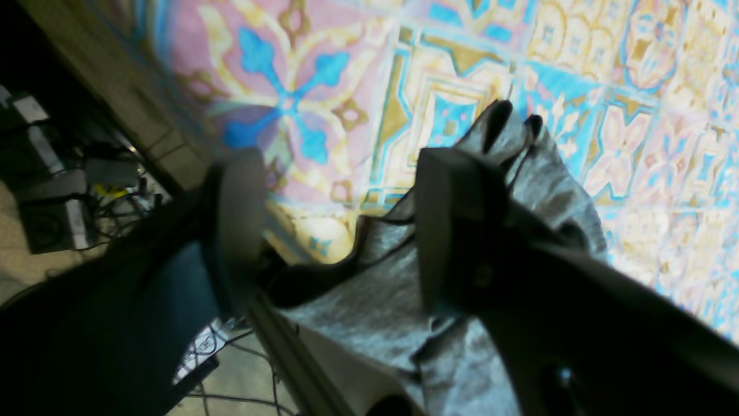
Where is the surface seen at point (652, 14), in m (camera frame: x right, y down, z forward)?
(0.204, -0.140, 0.288)

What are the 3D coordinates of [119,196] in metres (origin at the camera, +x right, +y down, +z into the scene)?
(-0.496, -0.024, 0.760)

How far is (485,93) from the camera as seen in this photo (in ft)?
0.706

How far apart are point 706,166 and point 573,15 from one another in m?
0.296

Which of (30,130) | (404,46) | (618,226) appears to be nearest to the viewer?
(404,46)

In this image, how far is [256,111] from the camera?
0.149 m

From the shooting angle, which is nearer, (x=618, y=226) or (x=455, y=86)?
(x=455, y=86)

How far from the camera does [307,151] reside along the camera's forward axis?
0.165m

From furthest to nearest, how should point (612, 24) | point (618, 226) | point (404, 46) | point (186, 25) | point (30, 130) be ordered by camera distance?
point (30, 130)
point (618, 226)
point (612, 24)
point (404, 46)
point (186, 25)

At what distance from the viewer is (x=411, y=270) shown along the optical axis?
0.190 meters

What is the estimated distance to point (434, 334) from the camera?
8.07 inches

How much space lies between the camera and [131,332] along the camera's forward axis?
6.6cm

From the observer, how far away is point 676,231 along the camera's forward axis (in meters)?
0.414

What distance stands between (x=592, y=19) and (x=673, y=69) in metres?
0.131

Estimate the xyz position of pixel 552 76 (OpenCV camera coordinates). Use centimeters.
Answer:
(11.2, -8.1, 24.5)

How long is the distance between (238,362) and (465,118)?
0.961 metres

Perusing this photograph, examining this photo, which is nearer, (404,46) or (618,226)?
(404,46)

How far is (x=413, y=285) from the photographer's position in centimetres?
18.9

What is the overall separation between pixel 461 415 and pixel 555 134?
184mm

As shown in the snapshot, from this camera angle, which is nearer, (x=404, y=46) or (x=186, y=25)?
(x=186, y=25)

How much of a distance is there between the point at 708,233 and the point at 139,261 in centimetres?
58.8

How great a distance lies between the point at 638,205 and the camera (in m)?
0.353
